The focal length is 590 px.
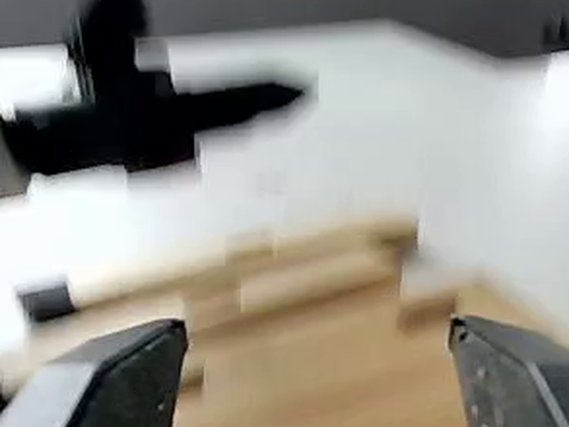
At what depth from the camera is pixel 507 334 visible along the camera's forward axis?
83 millimetres

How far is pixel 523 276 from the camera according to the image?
0.31m

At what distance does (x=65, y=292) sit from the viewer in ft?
0.98

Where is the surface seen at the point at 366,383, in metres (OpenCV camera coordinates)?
(0.031, 0.066, 0.221)

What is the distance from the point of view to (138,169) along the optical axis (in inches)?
11.29

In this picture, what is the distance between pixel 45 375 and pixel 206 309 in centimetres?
20.3

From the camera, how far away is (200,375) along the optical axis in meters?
0.23

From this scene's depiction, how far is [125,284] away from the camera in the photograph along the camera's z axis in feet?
0.98

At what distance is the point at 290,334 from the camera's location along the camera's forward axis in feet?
0.83

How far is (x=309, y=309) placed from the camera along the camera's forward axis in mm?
271

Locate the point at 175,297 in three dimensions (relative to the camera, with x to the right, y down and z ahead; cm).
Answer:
(-5.2, 4.1, 28.8)

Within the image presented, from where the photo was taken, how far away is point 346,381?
223mm

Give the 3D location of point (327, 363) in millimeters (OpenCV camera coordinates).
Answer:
(17, 61, 233)
